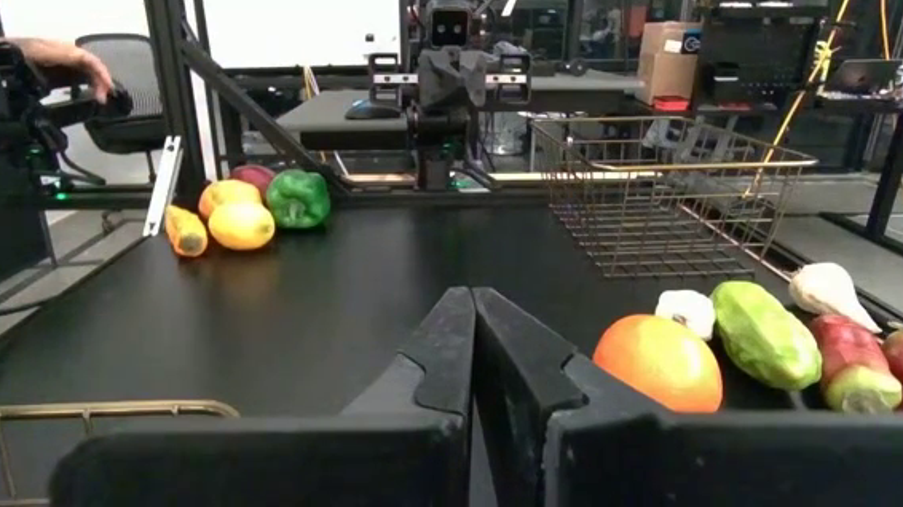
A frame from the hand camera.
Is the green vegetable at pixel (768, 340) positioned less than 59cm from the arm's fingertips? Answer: yes
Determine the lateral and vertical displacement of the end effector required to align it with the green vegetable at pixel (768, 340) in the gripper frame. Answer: right: 22.1cm / down: 14.4cm
